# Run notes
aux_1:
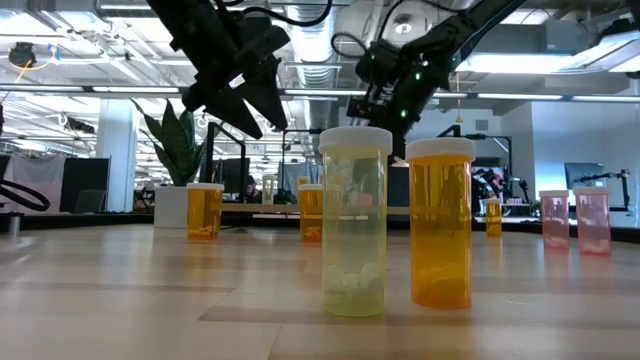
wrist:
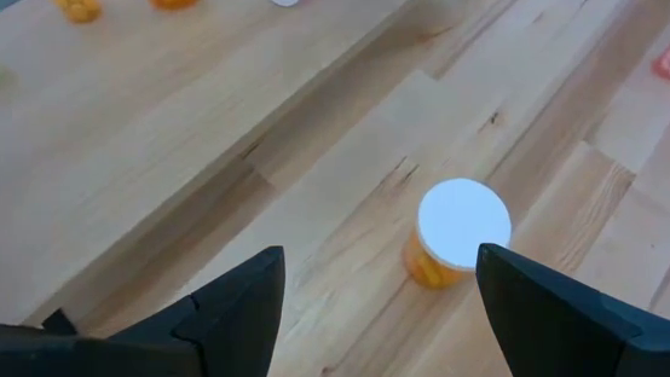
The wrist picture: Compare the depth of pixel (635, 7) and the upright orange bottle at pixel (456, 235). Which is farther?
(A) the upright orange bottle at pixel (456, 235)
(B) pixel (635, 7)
(B)
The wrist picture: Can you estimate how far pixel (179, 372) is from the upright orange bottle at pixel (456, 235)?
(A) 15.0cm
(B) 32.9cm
(A)
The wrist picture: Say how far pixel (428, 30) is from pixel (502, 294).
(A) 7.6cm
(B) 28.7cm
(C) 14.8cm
(B)
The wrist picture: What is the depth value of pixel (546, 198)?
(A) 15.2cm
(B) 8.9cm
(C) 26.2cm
(C)
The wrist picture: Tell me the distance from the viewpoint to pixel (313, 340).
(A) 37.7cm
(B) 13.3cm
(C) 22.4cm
(C)
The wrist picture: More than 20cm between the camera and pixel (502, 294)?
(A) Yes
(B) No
(B)
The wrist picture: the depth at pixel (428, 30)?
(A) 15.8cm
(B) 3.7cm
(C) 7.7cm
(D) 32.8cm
(D)
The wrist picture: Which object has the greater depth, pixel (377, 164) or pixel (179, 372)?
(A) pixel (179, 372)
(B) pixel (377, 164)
(B)
